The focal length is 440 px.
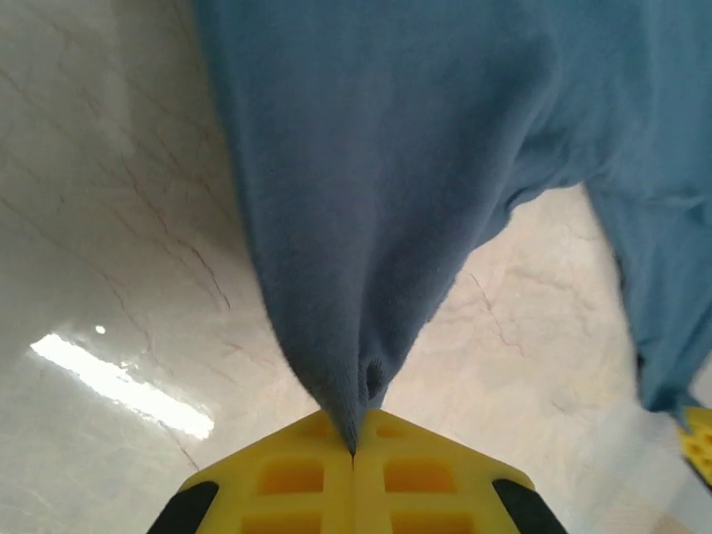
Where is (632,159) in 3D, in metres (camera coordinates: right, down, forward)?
(0.132, -0.051, 0.201)

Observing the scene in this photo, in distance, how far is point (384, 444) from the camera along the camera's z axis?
0.073m

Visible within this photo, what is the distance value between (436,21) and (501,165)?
0.052 metres

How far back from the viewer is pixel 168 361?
11.8 cm

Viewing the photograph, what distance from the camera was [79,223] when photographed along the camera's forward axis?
0.310 ft

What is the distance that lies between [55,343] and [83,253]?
0.023 m

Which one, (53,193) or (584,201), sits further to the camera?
(584,201)

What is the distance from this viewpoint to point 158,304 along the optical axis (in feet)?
0.363

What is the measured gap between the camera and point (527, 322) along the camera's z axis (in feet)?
0.714

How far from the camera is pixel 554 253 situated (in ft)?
0.688

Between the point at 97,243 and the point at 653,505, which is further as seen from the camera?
the point at 653,505

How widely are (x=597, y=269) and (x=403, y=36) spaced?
18.5 centimetres

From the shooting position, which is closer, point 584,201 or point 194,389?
point 194,389

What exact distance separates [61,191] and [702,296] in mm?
422

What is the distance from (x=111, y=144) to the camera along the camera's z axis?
9.3cm

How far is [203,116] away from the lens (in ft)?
0.334

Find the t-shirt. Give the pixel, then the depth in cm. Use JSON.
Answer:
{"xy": [367, 200], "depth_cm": 13.1}

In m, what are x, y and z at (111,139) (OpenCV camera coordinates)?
(-0.051, -0.028, 0.093)
